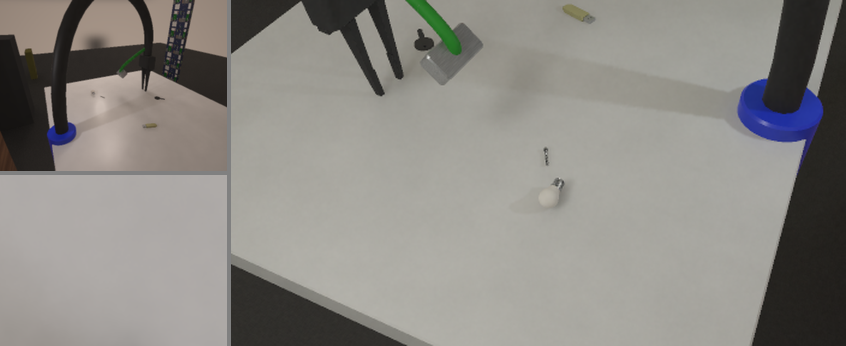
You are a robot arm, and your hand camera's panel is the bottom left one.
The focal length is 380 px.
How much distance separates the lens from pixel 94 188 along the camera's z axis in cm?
10.7

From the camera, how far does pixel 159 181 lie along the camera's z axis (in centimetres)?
10.2

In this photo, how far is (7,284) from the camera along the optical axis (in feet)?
0.44

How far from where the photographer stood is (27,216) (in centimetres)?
11.7

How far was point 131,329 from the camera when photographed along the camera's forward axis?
0.13 metres

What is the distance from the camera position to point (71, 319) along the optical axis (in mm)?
137

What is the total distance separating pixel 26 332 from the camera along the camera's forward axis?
0.14 metres

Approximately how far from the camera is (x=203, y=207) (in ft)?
0.34
